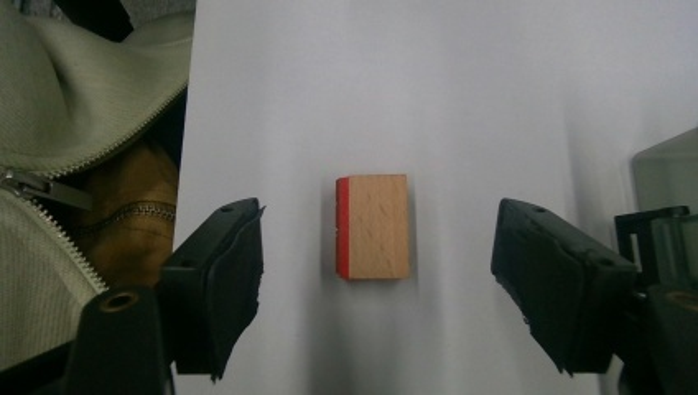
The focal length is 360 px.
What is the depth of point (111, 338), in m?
0.053
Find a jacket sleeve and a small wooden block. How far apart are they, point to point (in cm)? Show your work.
Jacket sleeve: at (74, 124), depth ≈ 18.9 cm
Small wooden block: at (372, 226), depth ≈ 12.1 cm
Gap across the image ≈ 16.1 cm
Depth gap = 18.9 − 12.1 = 6.8 cm
Straight-line distance = √(gap across the image² + depth gap²) = √(16.1² + 6.8²) = 17.5 cm
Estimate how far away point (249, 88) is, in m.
0.147
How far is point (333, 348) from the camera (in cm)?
12.9
